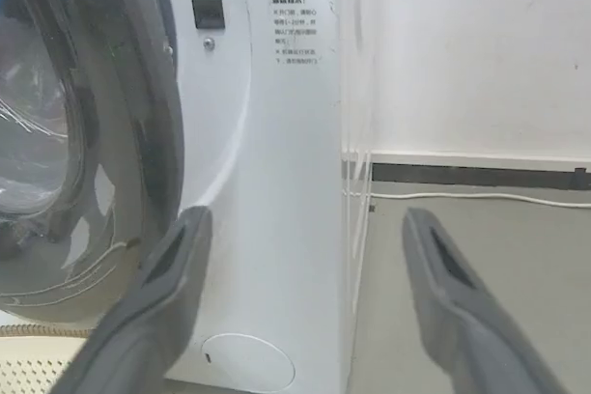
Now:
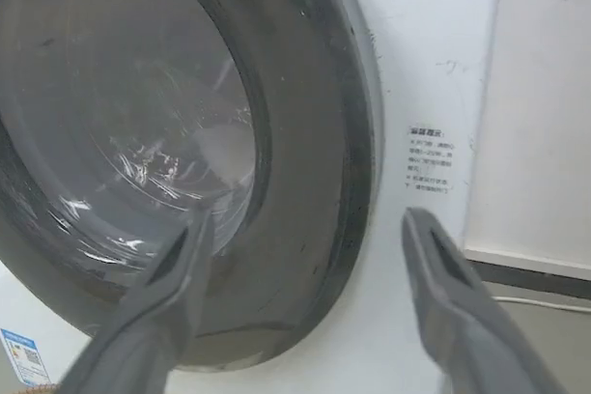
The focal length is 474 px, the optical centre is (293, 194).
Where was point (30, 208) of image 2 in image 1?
out of view
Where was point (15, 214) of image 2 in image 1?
out of view
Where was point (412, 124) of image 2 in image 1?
out of view
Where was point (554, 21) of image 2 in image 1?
out of view
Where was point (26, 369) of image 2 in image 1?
out of view
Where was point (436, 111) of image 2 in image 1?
out of view
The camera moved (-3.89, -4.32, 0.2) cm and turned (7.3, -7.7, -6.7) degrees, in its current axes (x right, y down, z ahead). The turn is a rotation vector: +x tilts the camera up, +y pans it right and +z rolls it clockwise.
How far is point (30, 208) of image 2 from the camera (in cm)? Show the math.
In image 1: out of view, so can't triangulate
Depth by eye ≈ 51.0 cm
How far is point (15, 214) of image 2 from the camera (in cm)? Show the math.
In image 1: out of view, so can't triangulate
Depth by eye ≈ 50.9 cm
